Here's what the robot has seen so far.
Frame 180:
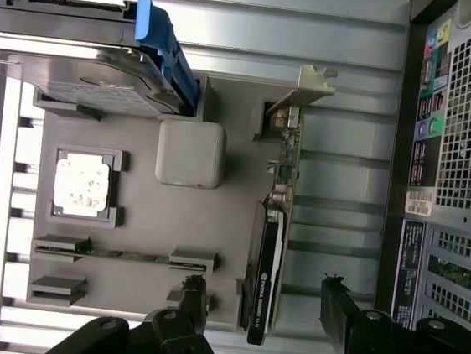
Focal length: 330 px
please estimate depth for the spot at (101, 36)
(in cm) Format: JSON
{"result_cm": 13.6}
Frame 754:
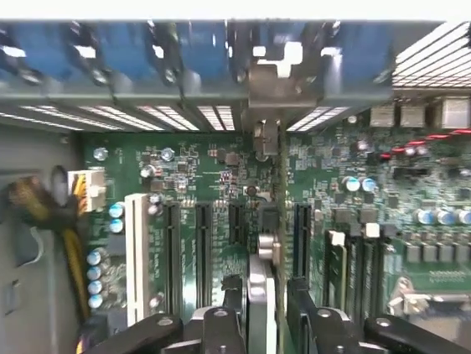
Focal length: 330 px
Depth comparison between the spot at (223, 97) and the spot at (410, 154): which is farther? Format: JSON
{"result": "spot at (410, 154)"}
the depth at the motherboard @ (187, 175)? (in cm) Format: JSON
{"result_cm": 20.8}
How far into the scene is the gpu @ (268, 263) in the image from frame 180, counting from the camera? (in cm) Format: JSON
{"result_cm": 20.7}
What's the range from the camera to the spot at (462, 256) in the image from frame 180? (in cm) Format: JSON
{"result_cm": 21.3}
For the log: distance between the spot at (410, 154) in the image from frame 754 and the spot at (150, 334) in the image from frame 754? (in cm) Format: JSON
{"result_cm": 17.3}
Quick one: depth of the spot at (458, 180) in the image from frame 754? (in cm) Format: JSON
{"result_cm": 20.4}
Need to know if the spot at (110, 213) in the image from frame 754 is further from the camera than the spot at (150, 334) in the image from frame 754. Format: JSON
{"result": true}
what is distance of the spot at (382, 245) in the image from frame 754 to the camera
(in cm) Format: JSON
{"result_cm": 20.2}
